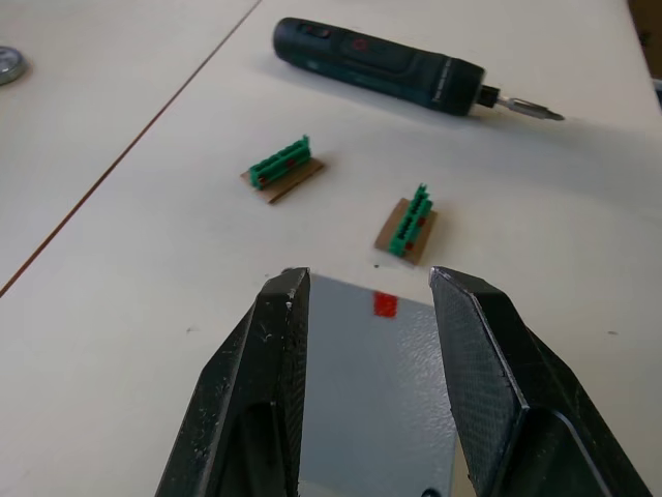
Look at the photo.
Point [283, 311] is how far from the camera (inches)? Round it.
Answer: Roughly 3 in.
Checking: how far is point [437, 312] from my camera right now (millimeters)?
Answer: Estimated at 98 mm.
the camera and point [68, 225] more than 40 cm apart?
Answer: no
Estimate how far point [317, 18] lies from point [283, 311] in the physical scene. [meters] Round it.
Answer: It comes to 0.41 m.
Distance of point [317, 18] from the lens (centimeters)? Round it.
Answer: 40 cm.
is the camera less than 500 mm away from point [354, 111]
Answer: yes
